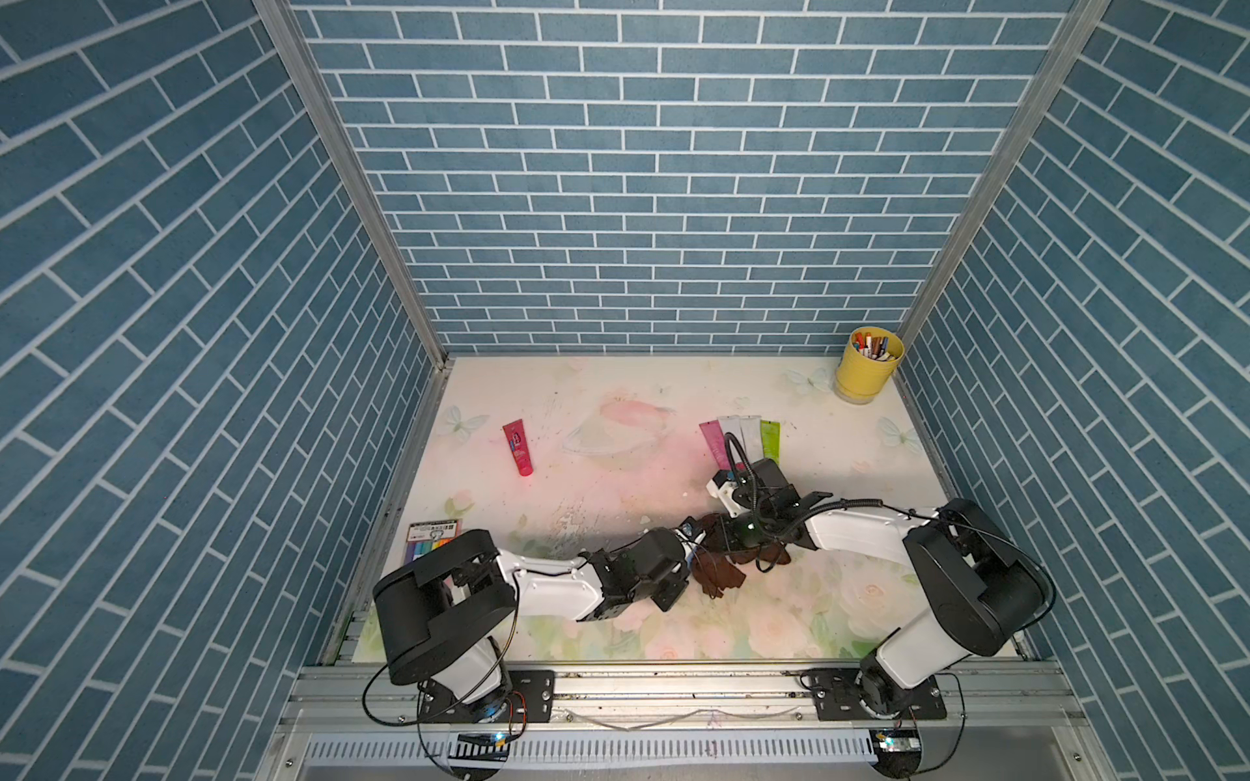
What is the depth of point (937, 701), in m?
0.752
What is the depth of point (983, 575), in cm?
48.7
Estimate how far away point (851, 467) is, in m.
1.033
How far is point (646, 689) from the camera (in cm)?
77.4
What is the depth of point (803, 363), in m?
1.237
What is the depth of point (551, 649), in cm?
80.1
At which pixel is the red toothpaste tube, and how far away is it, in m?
(515, 433), 1.058 m
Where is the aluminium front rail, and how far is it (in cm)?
(733, 697), 76.8 cm
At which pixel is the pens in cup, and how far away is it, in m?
(876, 347), 1.094 m
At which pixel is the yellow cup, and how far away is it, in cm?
(870, 355), 109.6 cm
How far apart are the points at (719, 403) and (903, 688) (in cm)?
65.5
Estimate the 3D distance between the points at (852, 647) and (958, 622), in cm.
39.3
